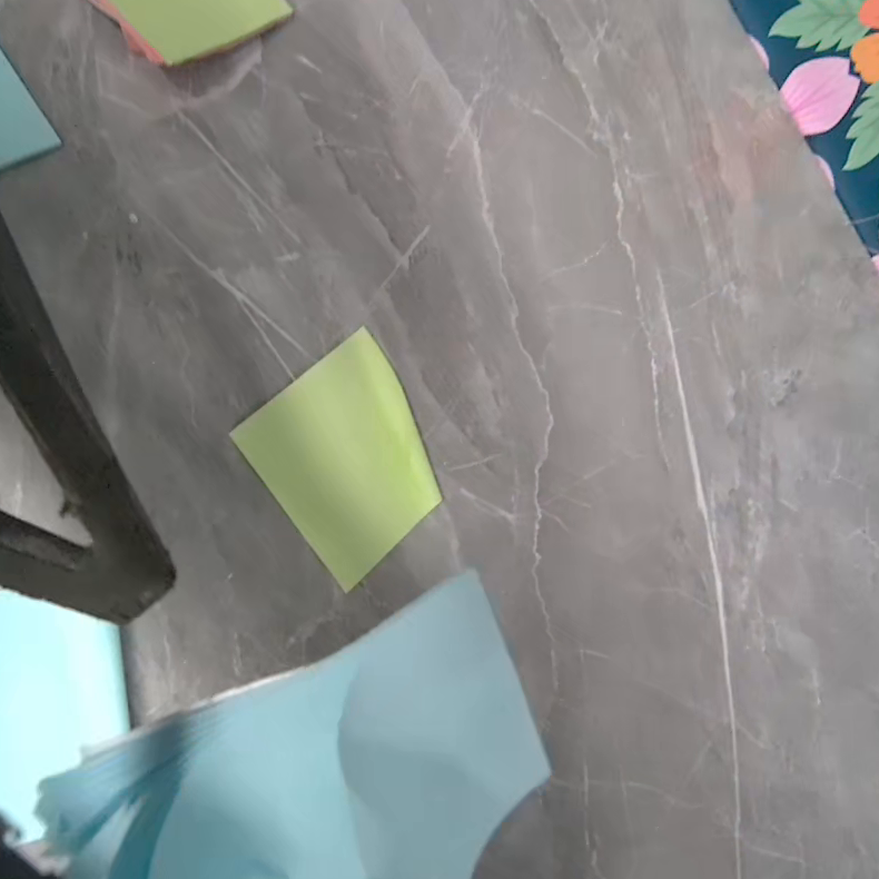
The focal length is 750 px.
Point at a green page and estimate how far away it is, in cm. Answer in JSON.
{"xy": [343, 457], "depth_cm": 30.4}
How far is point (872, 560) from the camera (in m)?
0.445
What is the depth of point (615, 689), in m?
0.348
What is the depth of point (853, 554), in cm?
43.8
